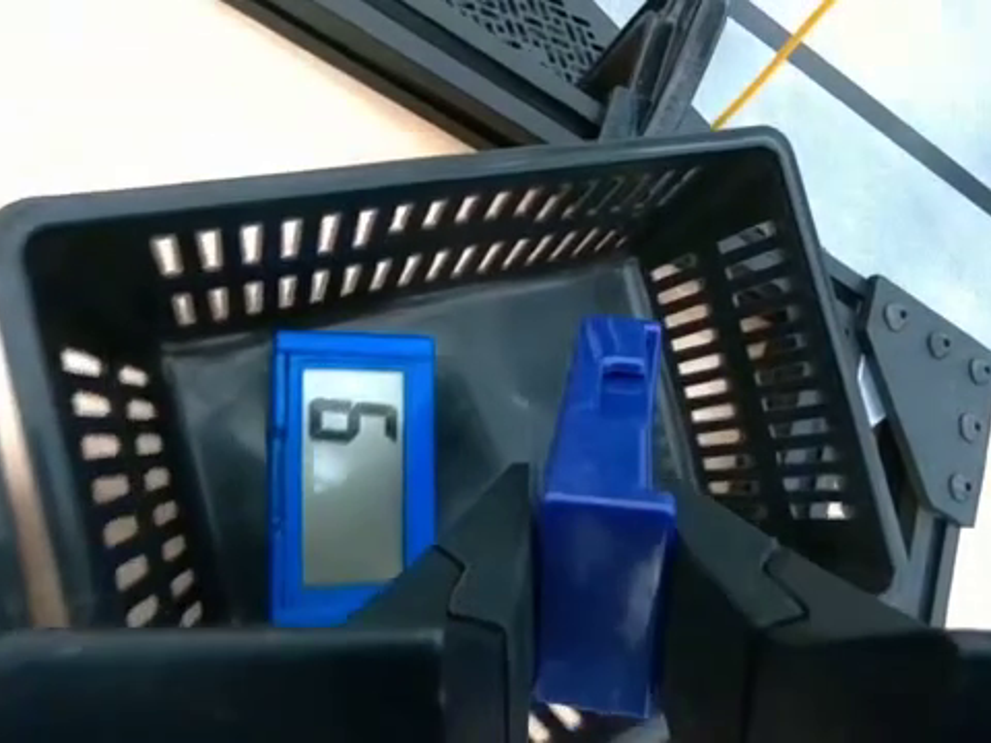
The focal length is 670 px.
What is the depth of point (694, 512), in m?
0.084
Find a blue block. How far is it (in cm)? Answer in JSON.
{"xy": [599, 496], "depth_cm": 7.9}
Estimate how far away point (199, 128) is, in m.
0.162
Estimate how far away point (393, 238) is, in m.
0.139
